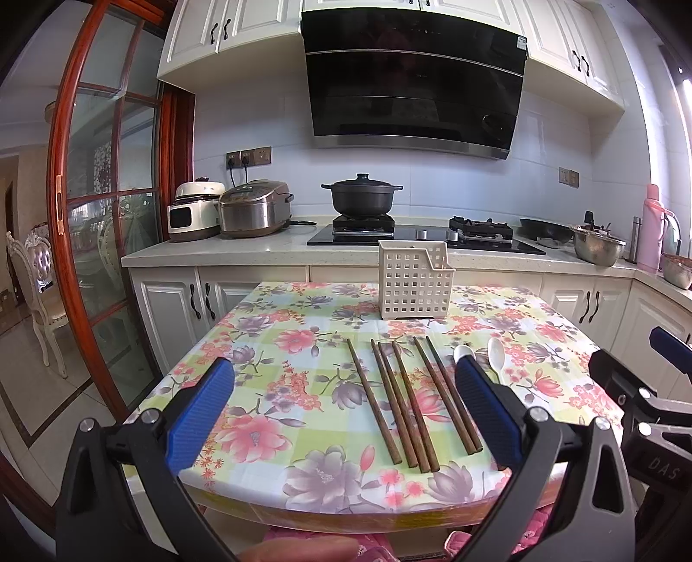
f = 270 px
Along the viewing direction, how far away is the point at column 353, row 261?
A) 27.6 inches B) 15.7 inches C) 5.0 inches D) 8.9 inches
A)

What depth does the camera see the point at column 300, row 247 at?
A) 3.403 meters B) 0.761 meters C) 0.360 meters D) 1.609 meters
B)

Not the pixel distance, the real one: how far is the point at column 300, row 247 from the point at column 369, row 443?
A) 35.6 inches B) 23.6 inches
B)

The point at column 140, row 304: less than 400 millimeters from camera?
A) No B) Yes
A)

